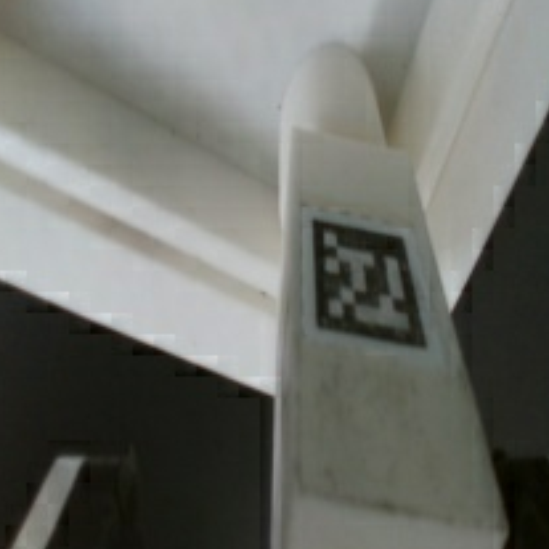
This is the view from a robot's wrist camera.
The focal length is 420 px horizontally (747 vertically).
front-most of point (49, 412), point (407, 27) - Point (407, 27).
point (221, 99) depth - 5.3 inches.
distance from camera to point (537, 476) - 2.9 inches.
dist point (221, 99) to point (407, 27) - 2.3 inches.
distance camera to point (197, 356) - 5.5 inches.
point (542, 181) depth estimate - 5.9 inches.
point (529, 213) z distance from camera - 6.1 inches.
